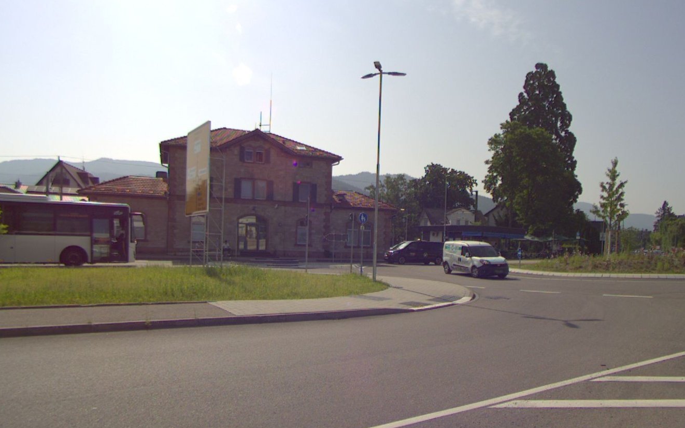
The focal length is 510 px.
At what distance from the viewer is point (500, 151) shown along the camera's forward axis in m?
67.3

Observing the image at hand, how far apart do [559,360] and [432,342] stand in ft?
6.59

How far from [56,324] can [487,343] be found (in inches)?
293

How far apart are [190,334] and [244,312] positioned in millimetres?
2248

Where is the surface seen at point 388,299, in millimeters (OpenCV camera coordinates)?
(1290, 2283, 14128)

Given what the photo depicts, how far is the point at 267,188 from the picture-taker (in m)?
44.0

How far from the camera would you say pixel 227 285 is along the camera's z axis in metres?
13.8

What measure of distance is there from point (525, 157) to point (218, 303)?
195 ft

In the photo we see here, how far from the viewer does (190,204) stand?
21.7 metres

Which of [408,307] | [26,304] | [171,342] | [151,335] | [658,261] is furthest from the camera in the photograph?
[658,261]

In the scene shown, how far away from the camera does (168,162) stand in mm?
41598

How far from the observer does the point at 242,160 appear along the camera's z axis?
43470mm

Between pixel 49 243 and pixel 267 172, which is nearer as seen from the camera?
pixel 49 243

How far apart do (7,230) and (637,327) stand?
2339 cm

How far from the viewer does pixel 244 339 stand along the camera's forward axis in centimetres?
827

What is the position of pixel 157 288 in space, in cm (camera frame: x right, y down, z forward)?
(-466, 181, 1259)

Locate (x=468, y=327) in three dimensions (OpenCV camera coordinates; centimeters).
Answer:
(248, 215, 1001)

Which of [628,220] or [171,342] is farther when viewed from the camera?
[628,220]

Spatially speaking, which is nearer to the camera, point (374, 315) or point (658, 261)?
point (374, 315)

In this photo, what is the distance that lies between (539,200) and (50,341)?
64.9m

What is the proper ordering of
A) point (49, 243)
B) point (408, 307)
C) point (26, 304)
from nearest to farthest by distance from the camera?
point (26, 304) < point (408, 307) < point (49, 243)

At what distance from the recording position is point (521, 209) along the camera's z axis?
68.8m

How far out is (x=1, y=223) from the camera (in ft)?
61.3
